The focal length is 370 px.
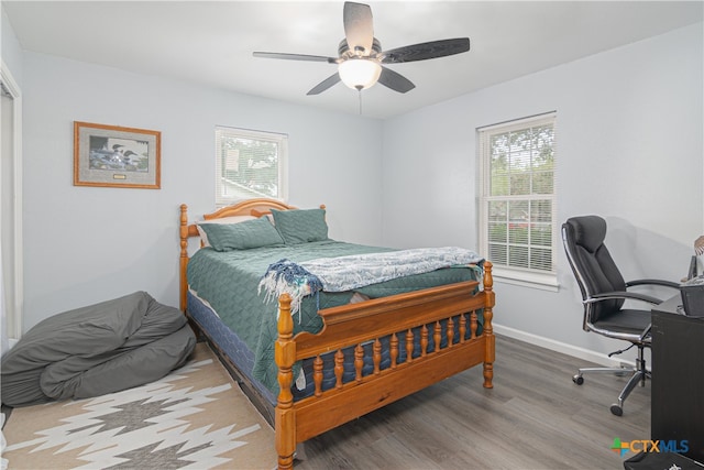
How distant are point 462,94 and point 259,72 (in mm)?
2136

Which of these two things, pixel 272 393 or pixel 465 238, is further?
pixel 465 238

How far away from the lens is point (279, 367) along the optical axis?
5.28 ft

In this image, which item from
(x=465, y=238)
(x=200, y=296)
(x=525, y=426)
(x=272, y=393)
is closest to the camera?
(x=272, y=393)

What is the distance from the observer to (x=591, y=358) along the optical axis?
302 centimetres

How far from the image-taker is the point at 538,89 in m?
3.35

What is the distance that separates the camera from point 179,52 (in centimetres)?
295

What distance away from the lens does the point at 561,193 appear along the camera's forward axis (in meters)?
3.24

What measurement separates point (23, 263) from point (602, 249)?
4.50 meters

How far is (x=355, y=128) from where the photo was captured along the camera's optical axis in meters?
4.88

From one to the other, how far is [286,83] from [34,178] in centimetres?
229

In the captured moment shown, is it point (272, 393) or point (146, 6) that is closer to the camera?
point (272, 393)

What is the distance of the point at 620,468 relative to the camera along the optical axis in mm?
1728

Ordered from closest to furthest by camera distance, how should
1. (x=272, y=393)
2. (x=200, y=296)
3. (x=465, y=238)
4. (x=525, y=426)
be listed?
1. (x=272, y=393)
2. (x=525, y=426)
3. (x=200, y=296)
4. (x=465, y=238)

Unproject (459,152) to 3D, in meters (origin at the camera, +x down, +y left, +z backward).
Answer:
(-0.92, -1.19, -4.08)

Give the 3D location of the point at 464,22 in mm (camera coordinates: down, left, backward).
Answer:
(-1428, -759, -2469)

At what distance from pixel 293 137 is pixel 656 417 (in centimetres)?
392

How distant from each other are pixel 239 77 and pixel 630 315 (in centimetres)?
374

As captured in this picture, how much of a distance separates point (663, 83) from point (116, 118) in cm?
443

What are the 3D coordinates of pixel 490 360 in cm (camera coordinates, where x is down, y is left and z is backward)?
(88, -97, -257)

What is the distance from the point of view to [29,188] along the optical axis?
9.77 ft

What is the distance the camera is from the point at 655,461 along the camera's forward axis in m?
1.58
